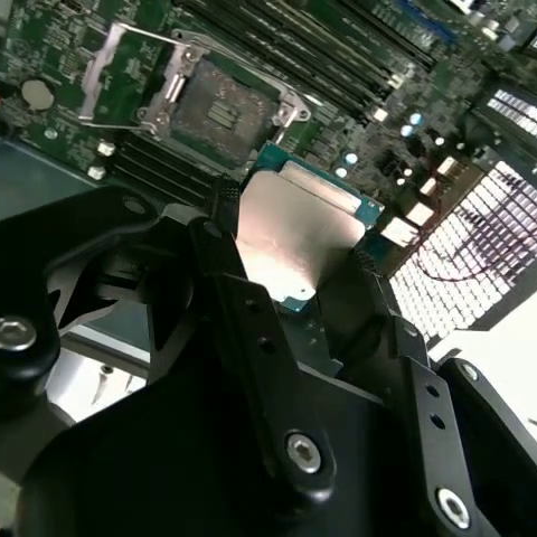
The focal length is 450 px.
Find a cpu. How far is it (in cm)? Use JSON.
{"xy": [301, 218], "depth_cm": 14.3}
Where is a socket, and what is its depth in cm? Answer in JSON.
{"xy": [218, 106], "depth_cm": 30.0}
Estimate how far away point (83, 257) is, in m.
0.089
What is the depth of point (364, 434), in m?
0.079
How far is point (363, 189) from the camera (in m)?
0.334
